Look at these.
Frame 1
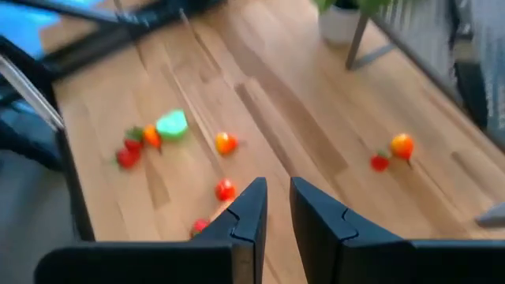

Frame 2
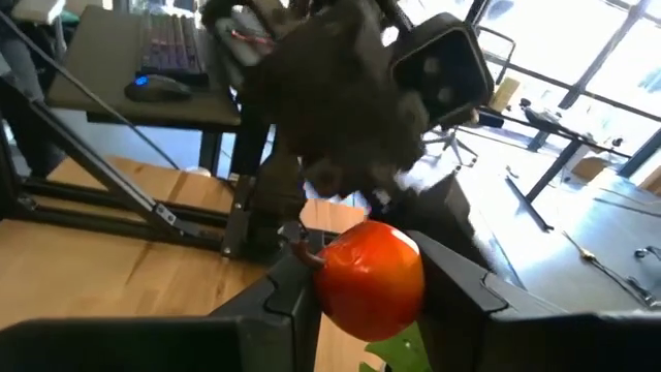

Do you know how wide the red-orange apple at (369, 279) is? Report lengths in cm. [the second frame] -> approx. 2.7 centimeters
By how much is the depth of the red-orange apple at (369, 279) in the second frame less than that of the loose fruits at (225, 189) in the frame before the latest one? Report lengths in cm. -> 30.4 centimeters
